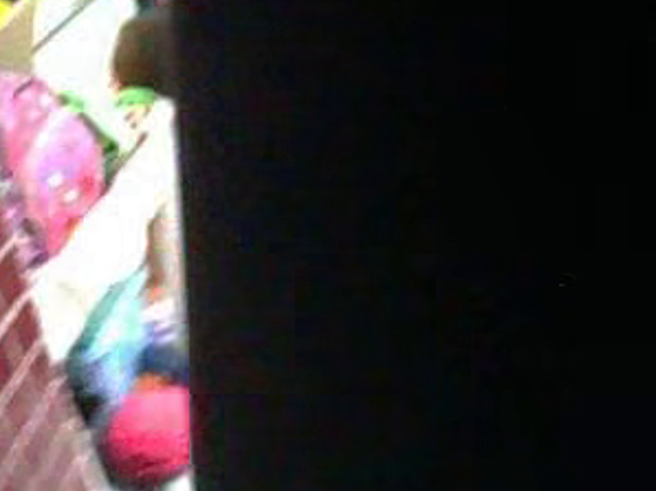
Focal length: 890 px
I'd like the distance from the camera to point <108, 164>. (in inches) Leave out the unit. 41
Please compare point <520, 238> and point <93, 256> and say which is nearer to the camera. point <520, 238>
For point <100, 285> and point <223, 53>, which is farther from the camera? point <100, 285>
